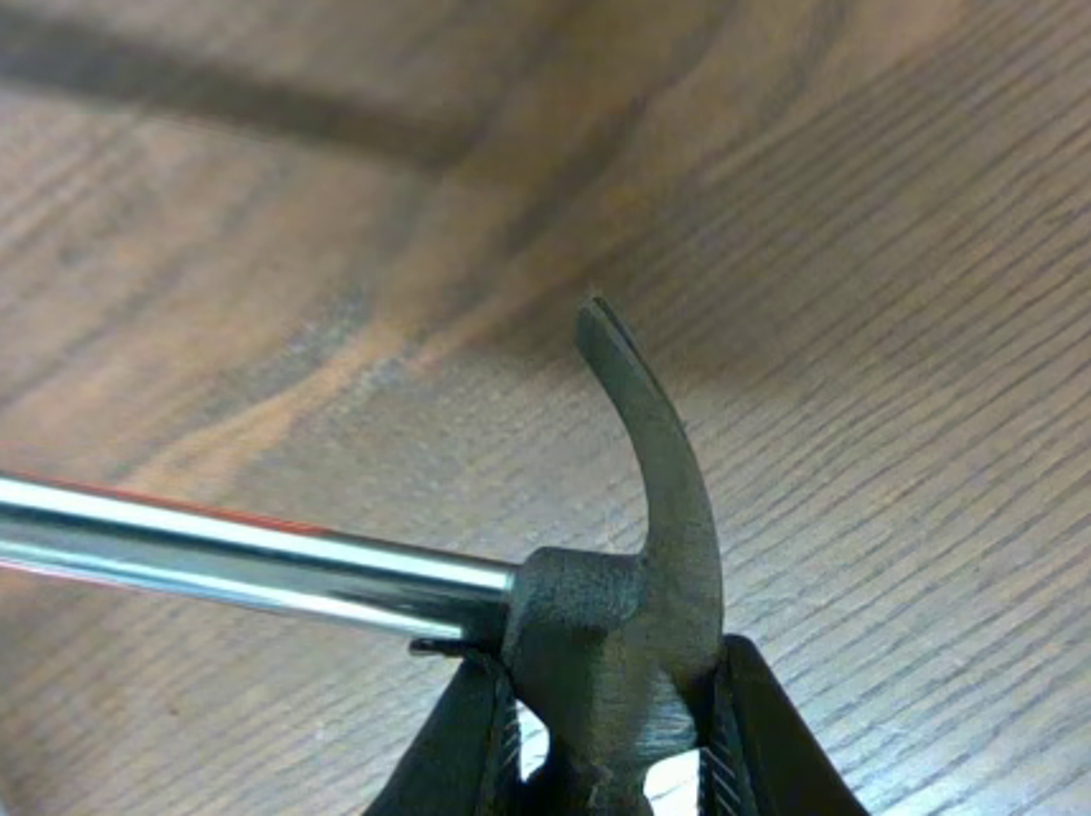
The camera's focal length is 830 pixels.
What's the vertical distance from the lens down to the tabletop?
180 mm
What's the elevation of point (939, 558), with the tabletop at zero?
0 mm
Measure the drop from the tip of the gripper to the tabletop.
87 mm
